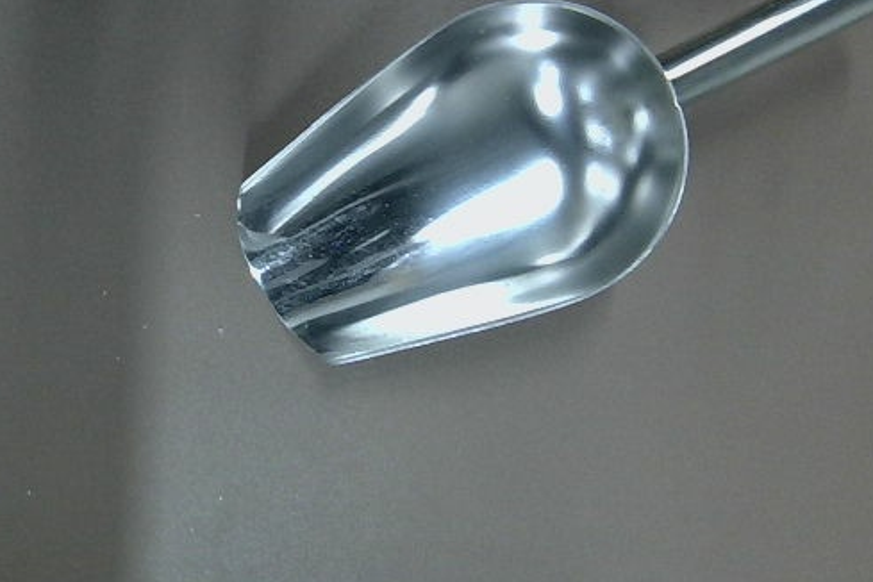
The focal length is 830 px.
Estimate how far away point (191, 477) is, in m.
0.302
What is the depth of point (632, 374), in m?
0.304
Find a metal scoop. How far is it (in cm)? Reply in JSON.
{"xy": [470, 202], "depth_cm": 27.3}
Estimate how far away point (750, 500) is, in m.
0.312
